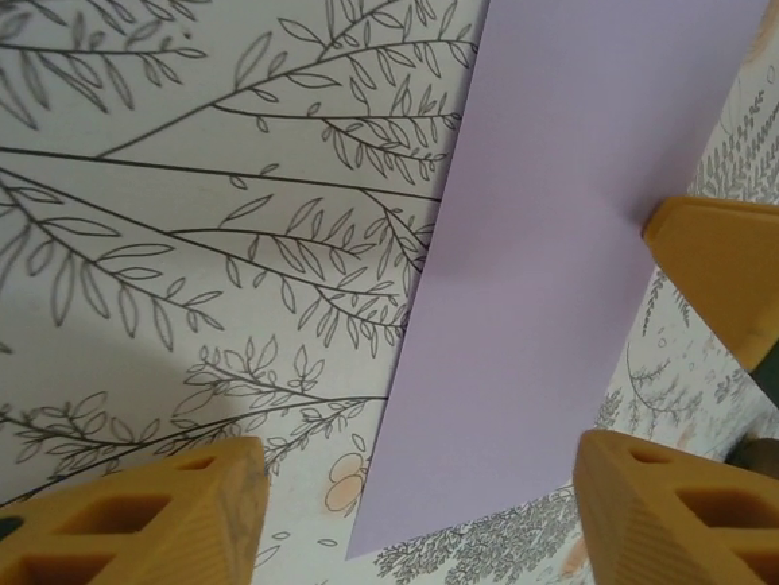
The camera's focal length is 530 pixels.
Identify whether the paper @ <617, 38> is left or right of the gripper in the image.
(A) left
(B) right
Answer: B
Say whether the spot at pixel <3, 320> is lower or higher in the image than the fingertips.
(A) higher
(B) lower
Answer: A
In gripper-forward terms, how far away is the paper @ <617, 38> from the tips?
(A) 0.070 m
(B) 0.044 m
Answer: A
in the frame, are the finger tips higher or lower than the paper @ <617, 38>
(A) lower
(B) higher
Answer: A
